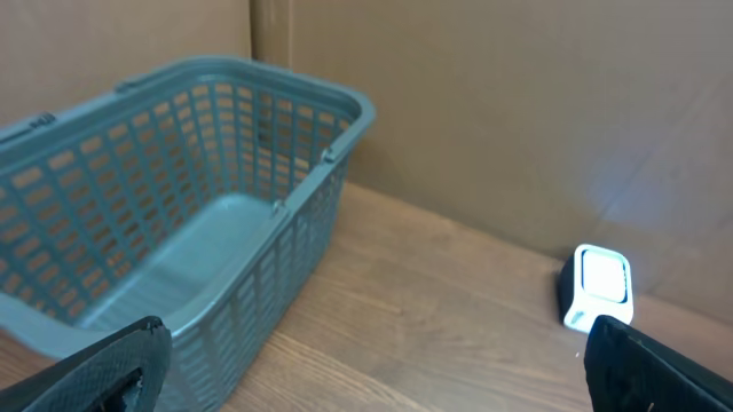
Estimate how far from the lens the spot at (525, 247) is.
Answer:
742 mm.
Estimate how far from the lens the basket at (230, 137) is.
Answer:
627 mm.
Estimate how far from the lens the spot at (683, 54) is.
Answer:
473 mm.
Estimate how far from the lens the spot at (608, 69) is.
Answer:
516 mm.
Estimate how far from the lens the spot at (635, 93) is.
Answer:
520 mm.
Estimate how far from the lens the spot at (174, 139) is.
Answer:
534 mm.
